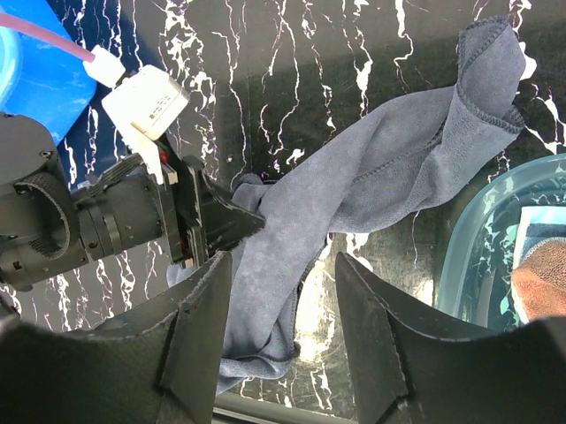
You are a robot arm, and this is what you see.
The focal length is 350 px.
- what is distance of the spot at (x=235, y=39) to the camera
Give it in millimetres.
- 381 millimetres
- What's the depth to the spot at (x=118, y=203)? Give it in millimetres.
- 257 millimetres
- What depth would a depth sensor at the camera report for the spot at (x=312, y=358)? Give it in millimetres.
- 381 millimetres
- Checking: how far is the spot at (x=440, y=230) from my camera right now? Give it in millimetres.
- 318 millimetres
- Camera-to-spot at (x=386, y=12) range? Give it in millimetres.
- 319 millimetres
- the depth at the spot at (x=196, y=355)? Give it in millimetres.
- 92 millimetres
